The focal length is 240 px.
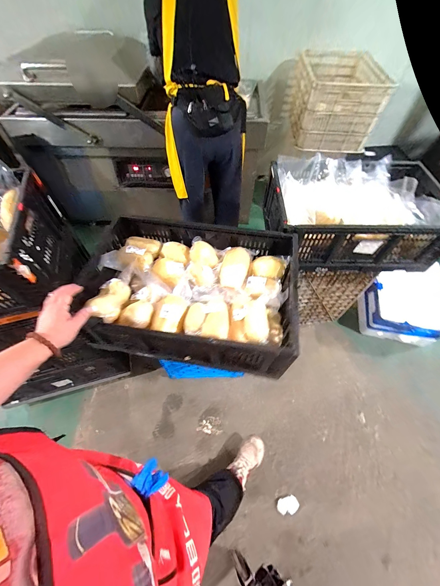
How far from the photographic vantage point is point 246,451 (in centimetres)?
99.9

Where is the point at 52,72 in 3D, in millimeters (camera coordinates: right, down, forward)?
(-728, -949, 1029)

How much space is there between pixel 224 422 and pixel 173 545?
0.751 m

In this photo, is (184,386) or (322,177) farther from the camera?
(184,386)

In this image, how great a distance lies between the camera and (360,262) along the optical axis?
0.898 meters

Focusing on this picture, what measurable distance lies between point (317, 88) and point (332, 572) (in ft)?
6.705

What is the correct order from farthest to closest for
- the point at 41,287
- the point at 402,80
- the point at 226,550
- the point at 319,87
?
the point at 402,80, the point at 319,87, the point at 226,550, the point at 41,287

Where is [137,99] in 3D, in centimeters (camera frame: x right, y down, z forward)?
(-39.8, -92.8, 115.1)

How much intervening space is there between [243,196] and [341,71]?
92.3 cm

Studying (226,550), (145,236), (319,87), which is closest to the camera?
(145,236)

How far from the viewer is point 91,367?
1020 millimetres

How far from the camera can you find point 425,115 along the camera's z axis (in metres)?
1.810

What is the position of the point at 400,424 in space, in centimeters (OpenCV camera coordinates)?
(91.7, 67.2, 122.1)

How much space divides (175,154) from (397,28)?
1844mm

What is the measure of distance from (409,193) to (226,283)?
0.713m

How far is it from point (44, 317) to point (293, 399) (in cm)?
114.2

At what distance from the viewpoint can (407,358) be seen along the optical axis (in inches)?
55.31

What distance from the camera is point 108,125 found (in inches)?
49.60

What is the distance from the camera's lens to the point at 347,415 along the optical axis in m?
1.196

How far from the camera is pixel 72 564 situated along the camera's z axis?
17.1 cm

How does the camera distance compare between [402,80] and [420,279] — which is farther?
[402,80]

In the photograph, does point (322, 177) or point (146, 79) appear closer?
point (322, 177)

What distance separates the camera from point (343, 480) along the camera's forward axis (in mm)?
1044
